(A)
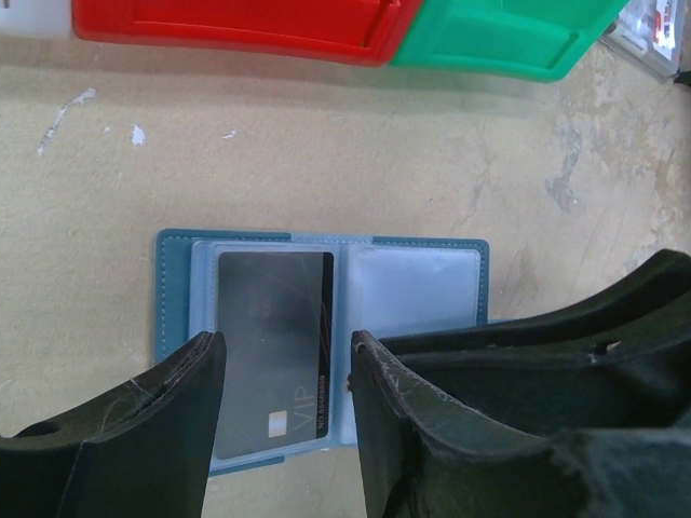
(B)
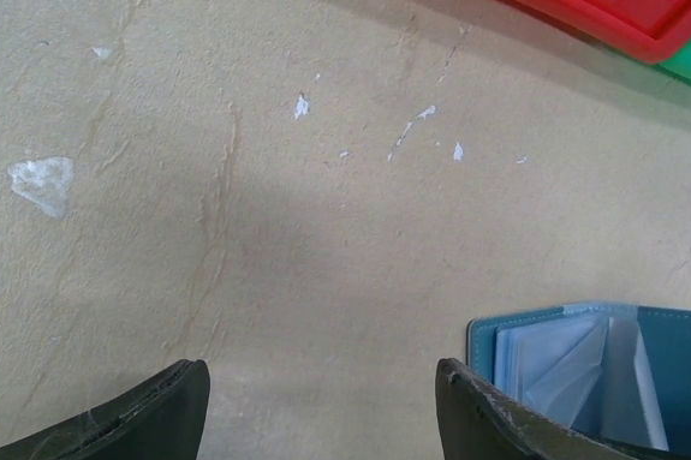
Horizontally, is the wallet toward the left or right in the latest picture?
right
